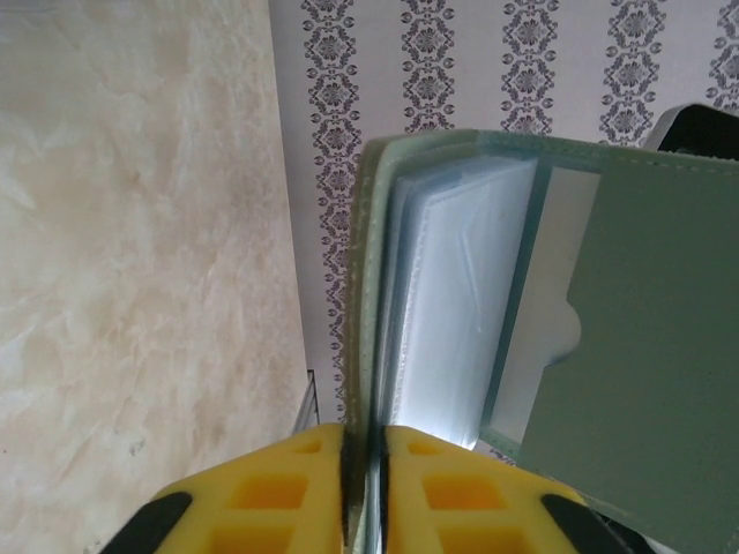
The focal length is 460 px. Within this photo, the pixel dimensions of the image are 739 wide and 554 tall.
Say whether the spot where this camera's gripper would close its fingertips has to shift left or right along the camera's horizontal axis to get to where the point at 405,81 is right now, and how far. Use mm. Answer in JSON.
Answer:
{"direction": "right", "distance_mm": 60}

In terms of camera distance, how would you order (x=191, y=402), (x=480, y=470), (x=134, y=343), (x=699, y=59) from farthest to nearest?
(x=699, y=59) → (x=191, y=402) → (x=134, y=343) → (x=480, y=470)

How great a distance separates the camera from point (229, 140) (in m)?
0.421

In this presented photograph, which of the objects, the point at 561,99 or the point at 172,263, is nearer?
the point at 172,263

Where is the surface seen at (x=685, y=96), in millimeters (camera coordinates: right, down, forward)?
(437, -249, 607)

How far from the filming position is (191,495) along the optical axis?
0.062 m

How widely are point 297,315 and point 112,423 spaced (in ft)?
1.447

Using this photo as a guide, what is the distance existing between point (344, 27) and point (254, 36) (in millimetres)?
155

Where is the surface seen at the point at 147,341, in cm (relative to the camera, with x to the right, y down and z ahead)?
(-12.8, 3.6, 27.1)

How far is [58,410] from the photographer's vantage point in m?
0.198

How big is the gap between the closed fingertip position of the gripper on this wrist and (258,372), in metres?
0.406

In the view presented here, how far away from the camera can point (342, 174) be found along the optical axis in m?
0.670

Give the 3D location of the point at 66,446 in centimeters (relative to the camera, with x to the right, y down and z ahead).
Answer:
(-13.3, 7.4, 20.2)

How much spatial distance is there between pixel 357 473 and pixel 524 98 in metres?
0.649

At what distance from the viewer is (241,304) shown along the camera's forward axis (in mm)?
437

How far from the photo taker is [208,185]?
368 millimetres

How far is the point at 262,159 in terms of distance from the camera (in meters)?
0.529

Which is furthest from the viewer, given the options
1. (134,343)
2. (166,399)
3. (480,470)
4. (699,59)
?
(699,59)

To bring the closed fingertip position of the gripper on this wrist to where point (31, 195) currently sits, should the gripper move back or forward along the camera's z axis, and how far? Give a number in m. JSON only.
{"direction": "forward", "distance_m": 0.094}

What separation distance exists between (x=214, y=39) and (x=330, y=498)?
0.425 meters

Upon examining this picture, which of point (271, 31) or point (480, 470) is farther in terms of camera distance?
point (271, 31)

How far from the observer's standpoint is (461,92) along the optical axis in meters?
0.628

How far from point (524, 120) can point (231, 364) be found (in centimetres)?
51.0

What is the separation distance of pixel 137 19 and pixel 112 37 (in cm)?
3.6

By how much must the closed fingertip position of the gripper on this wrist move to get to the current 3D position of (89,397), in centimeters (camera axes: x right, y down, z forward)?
(-13.3, 2.2, 12.4)

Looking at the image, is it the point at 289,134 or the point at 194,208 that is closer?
the point at 194,208

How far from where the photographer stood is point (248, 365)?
450 millimetres
